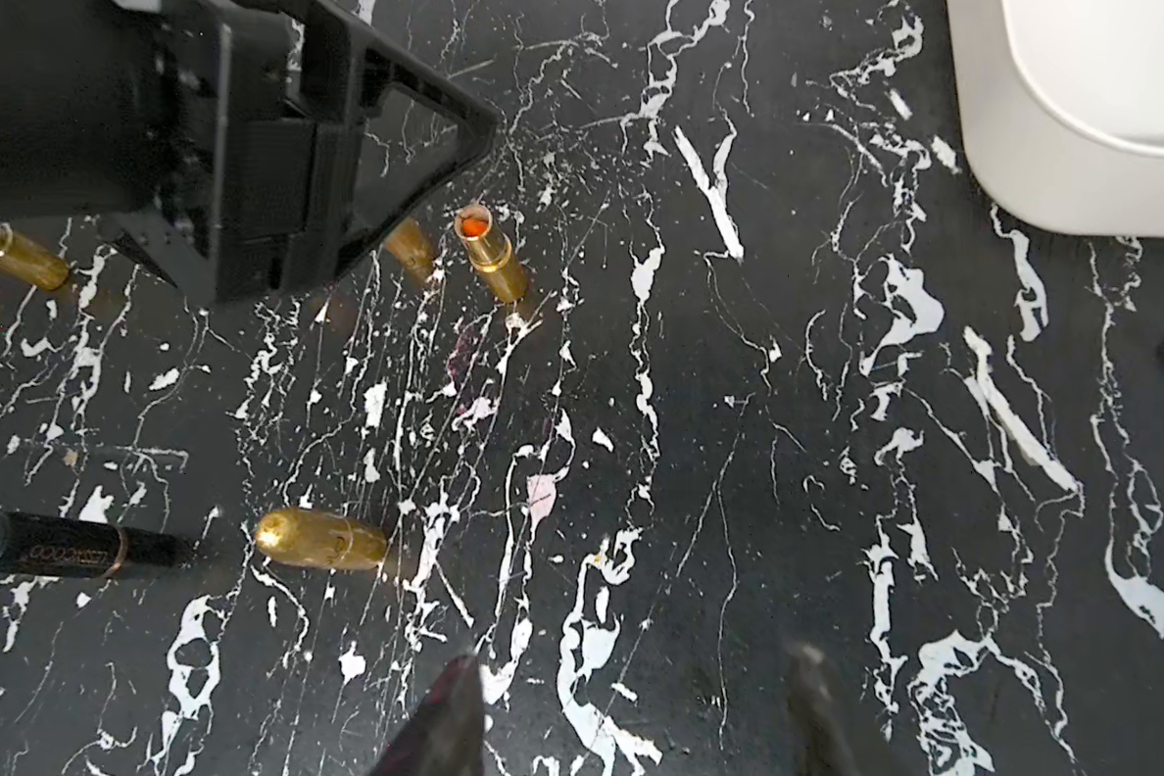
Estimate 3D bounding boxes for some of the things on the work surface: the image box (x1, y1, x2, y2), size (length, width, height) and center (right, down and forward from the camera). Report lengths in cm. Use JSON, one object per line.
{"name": "gold lipstick cap", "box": [255, 508, 389, 570], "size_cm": [1.7, 1.5, 7.1], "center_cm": [-9.4, 5.3, 27.4]}

